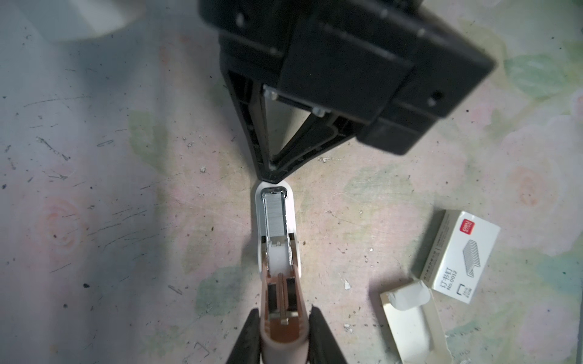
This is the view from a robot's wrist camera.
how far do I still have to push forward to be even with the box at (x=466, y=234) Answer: approximately 5.1 centimetres
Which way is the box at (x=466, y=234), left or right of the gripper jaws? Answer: right
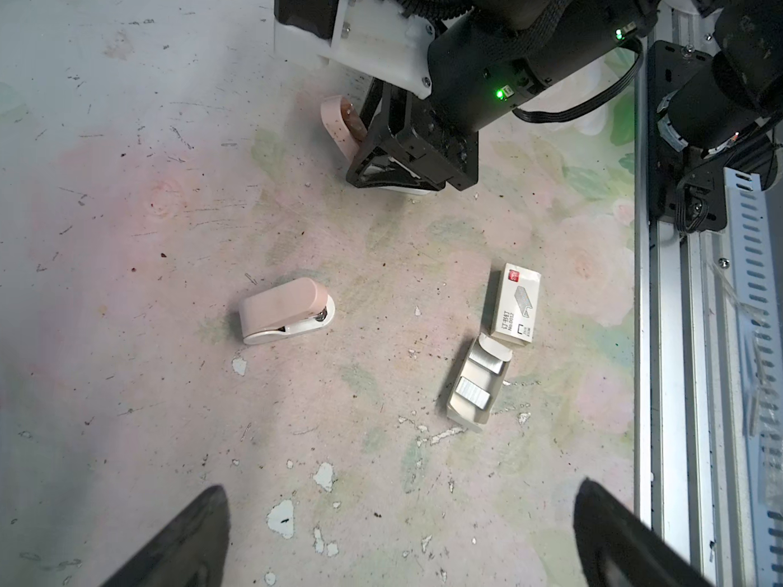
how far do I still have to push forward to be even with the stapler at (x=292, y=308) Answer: approximately 14.9 centimetres
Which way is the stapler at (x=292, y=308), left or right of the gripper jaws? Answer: left
